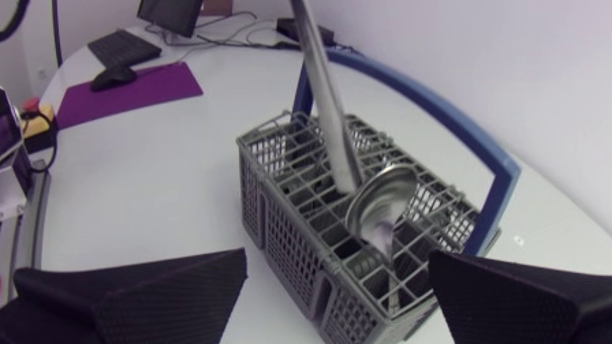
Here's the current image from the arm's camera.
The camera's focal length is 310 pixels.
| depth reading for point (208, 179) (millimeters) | 422 |
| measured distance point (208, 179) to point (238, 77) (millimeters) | 393 |
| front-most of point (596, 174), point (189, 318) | point (189, 318) |
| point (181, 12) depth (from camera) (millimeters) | 805 |
